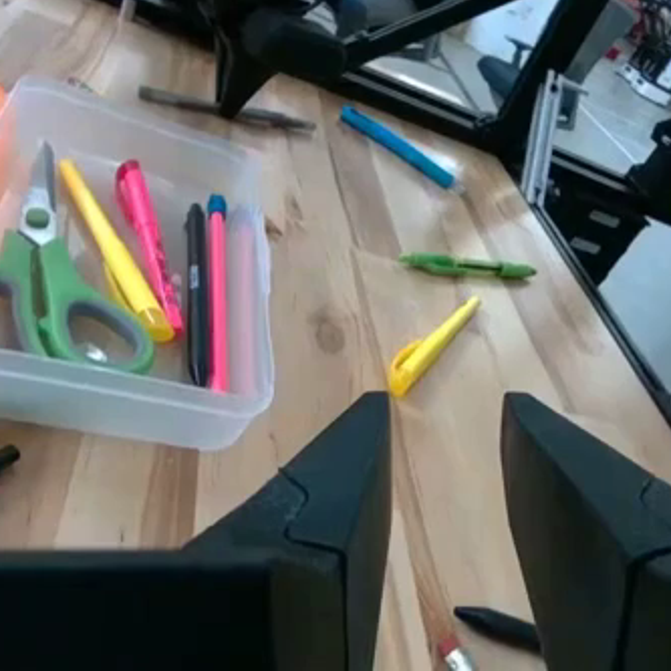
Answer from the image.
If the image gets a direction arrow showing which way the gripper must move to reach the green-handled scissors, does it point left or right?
Left
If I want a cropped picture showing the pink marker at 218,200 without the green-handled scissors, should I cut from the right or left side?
Left
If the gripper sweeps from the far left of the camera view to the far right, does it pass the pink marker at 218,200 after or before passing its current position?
Before
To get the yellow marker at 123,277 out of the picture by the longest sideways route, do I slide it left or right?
Right
